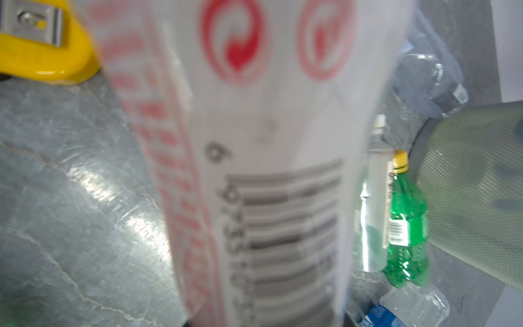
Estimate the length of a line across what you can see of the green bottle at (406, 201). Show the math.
True size ≈ 15.2 cm
Edge pixels: (406, 153), (406, 282)
Size in pixels = 282 - 153 = 129 px
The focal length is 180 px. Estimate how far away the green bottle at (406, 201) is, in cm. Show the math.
Distance = focal length × true size / size in pixels = 180 × 15.2 / 129 = 21.2 cm
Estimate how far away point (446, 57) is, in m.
0.20
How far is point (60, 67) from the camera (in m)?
0.10
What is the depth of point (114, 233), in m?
0.14
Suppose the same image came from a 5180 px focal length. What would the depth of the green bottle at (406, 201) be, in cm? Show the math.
Distance = focal length × true size / size in pixels = 5180 × 15.2 / 129 = 610.4 cm
